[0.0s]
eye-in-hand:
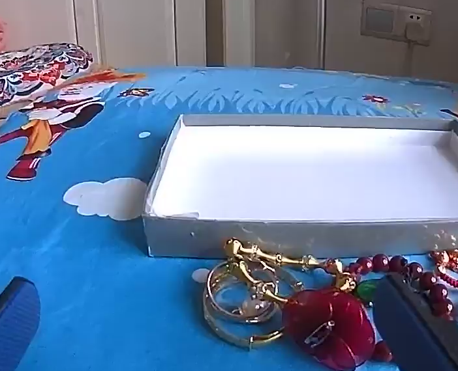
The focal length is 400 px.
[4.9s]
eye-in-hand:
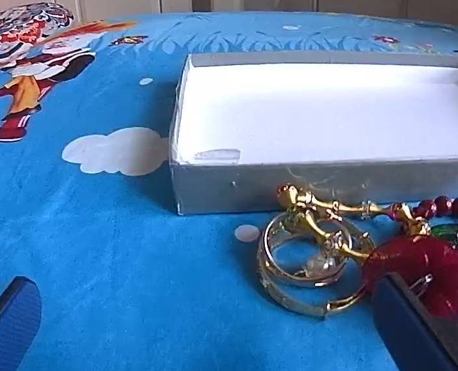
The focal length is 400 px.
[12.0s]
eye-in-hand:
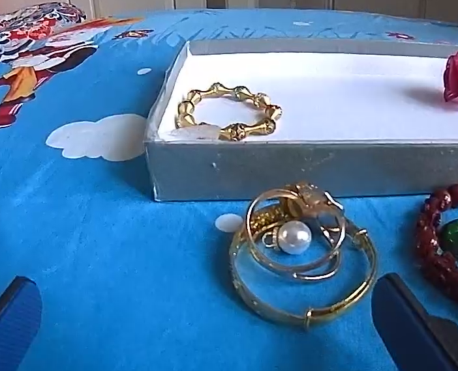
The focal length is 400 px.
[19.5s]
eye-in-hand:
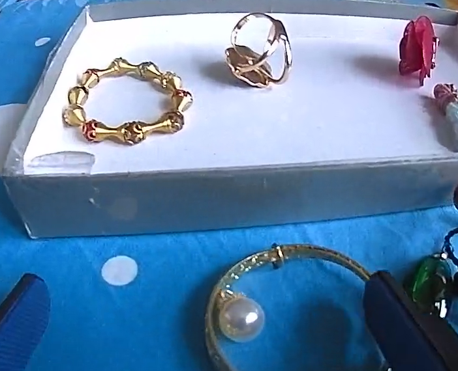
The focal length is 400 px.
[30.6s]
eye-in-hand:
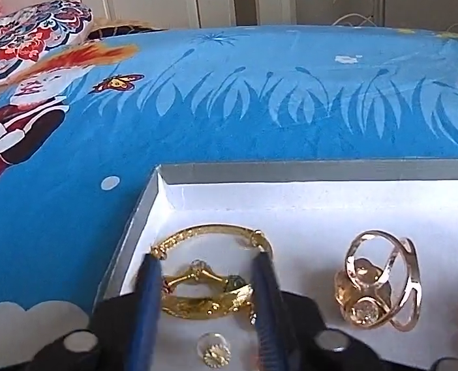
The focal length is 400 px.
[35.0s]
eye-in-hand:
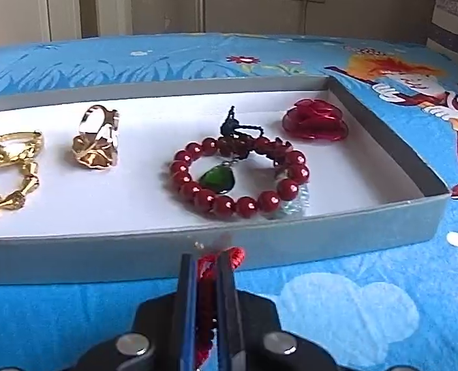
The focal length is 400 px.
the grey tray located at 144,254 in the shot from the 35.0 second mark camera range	16.9 cm.
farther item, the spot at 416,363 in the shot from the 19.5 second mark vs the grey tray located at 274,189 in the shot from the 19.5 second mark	The grey tray located at 274,189 in the shot from the 19.5 second mark.
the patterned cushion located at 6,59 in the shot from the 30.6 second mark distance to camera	54.2 cm.
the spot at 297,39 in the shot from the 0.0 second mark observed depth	94.7 cm.
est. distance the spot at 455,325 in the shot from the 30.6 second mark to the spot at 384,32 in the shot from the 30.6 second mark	34.2 cm.
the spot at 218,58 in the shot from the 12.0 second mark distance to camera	31.6 cm.
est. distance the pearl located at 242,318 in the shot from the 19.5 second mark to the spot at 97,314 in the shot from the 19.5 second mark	4.7 cm.
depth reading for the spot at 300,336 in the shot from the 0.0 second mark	19.1 cm.
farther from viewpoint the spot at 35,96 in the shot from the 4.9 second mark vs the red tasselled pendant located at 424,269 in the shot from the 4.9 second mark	The spot at 35,96 in the shot from the 4.9 second mark.
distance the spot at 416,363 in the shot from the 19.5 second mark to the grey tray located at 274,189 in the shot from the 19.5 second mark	7.3 cm.
